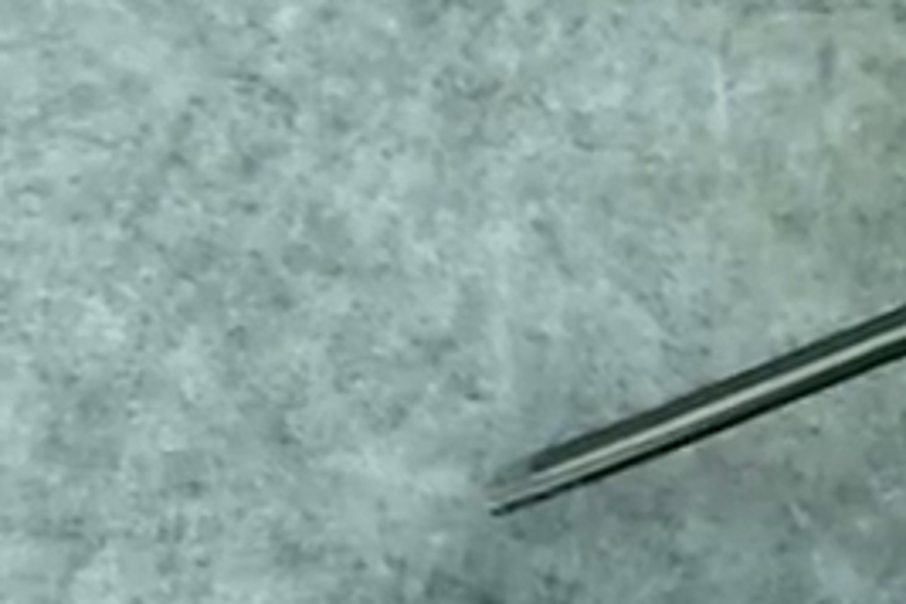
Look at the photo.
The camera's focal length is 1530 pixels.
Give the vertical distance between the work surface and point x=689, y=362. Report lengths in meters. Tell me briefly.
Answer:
It's 0.000 meters up.
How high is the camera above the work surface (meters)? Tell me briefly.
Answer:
It's 0.154 meters up.
